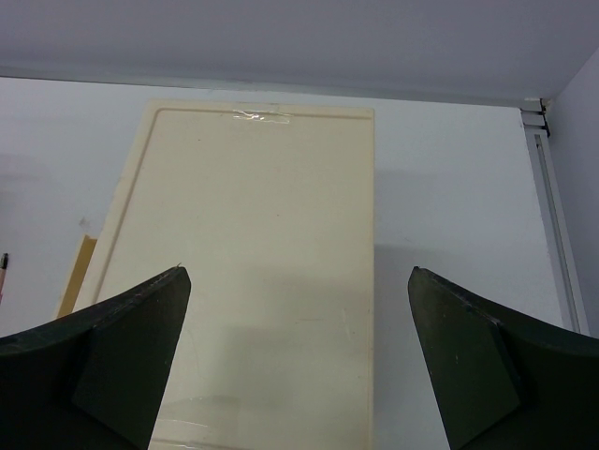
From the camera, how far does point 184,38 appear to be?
55.4 cm

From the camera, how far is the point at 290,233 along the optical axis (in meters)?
0.226

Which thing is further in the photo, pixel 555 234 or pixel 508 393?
pixel 555 234

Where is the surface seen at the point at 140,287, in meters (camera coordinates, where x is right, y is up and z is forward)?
(-0.049, -0.020, 0.117)

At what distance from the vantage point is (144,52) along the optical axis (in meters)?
0.585

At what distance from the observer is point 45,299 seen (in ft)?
1.491

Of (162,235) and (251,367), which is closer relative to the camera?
(251,367)

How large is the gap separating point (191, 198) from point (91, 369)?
166 millimetres

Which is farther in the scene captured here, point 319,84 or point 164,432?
point 319,84

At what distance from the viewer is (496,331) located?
81 millimetres

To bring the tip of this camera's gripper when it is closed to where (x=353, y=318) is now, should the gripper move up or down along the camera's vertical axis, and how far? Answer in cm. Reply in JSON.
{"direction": "down", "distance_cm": 3.1}

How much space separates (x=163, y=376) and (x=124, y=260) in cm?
11.8

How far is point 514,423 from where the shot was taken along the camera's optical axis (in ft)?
0.244

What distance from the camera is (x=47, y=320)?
44.3 centimetres

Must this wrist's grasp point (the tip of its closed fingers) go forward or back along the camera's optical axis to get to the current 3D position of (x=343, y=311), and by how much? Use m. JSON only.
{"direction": "forward", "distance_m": 0.055}

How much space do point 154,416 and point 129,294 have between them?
4.1cm

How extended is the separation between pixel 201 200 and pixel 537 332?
0.654 ft

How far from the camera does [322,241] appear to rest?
223mm

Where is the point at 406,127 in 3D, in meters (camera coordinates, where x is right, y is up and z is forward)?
(0.166, 0.145, 0.554)

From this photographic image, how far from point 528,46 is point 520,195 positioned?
0.677 ft

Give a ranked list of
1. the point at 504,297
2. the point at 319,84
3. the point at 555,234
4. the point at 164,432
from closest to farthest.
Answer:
the point at 164,432 < the point at 504,297 < the point at 555,234 < the point at 319,84

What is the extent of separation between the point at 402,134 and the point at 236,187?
382mm

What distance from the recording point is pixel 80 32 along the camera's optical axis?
0.565 m

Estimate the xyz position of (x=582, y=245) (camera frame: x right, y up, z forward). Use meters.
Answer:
(0.375, -0.028, 0.477)

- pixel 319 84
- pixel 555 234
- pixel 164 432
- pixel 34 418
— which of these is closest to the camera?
pixel 34 418

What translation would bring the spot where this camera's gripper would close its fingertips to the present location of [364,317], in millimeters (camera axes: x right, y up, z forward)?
(37, -31, 53)

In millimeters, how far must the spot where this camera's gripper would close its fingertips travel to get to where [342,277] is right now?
70
